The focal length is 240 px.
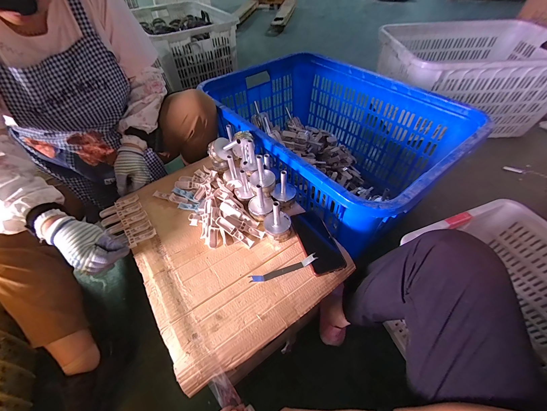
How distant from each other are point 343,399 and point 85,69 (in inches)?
42.32

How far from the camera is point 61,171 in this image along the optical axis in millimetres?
688

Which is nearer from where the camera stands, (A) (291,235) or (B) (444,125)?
(A) (291,235)

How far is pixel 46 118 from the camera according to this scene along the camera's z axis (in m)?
0.569

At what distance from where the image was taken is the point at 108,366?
1.981ft

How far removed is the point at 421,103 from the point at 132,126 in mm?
923

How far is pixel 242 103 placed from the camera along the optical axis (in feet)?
3.392

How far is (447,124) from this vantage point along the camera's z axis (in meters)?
0.789

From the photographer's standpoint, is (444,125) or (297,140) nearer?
(444,125)

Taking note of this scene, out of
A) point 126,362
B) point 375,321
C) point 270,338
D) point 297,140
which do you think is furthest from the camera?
point 297,140

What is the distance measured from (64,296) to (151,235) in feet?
0.874

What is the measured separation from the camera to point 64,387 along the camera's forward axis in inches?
21.35

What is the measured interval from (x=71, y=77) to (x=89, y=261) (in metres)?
0.442

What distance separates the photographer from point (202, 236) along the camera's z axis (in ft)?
1.850

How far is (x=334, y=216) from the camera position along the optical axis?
0.630m

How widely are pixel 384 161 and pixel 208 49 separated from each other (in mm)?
1318

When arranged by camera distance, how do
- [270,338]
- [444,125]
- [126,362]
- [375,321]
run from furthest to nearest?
[444,125]
[126,362]
[375,321]
[270,338]

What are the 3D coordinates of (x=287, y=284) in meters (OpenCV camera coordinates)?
(0.028, 0.162, 0.493)

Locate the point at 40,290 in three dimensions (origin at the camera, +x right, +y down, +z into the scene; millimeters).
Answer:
(-547, 198, 560)

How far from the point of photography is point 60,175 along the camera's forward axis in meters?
0.683

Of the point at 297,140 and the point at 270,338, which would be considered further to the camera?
the point at 297,140

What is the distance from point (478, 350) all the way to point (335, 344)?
1.310 ft

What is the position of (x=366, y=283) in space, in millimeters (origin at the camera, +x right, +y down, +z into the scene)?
(197, 165, 506)
